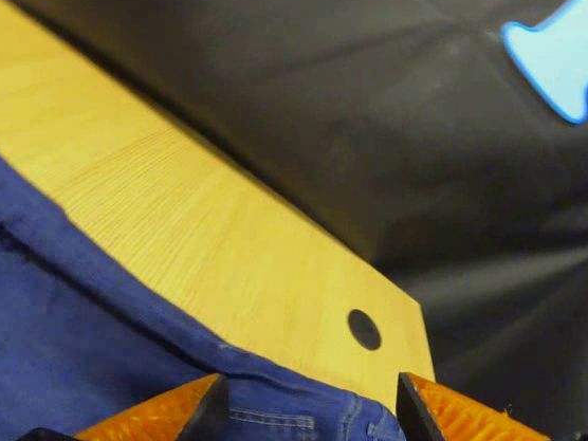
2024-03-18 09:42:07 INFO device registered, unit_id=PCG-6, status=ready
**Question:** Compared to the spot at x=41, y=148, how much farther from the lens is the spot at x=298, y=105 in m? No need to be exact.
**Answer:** Subtracting the depth of the spot at x=41, y=148 from that of the spot at x=298, y=105 gives 0.11 metres.

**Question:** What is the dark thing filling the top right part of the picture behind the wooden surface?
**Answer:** It is a black sheet or curtain hanging like a backdrop.

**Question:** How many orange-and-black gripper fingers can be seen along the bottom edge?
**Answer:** There are two gripper fingers.

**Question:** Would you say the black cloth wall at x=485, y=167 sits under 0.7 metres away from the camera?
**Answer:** Yes

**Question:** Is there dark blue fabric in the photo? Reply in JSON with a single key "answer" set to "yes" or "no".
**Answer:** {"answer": "yes"}

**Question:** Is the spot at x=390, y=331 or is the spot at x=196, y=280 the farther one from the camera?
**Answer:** Comparing the spot at x=196, y=280 and the spot at x=390, y=331, the more distant object is the spot at x=390, y=331.

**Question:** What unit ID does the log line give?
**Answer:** The unit ID is PCG-6.

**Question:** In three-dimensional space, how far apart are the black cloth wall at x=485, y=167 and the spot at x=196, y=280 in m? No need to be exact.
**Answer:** The distance of the black cloth wall at x=485, y=167 from the spot at x=196, y=280 is about 0.34 metres.

